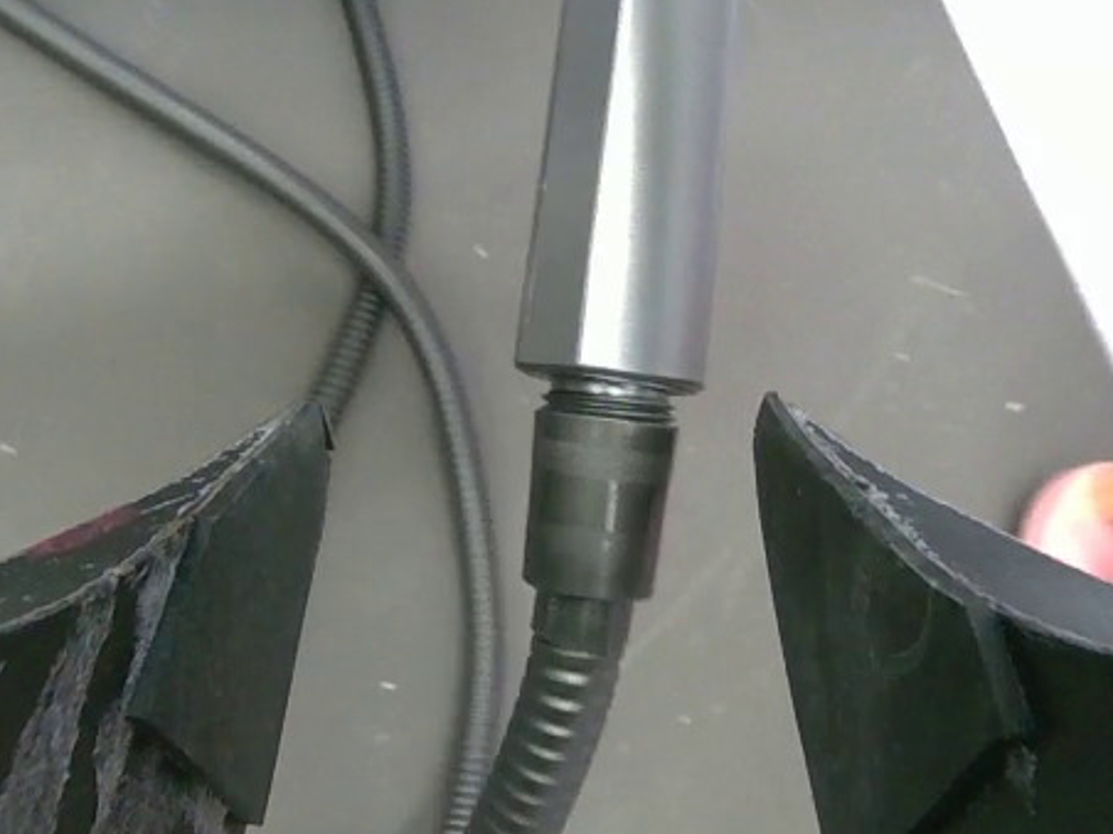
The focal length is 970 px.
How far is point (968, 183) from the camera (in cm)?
59.6
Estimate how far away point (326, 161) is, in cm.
37.5
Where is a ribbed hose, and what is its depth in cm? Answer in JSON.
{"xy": [577, 650], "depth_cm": 13.7}
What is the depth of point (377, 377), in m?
0.356
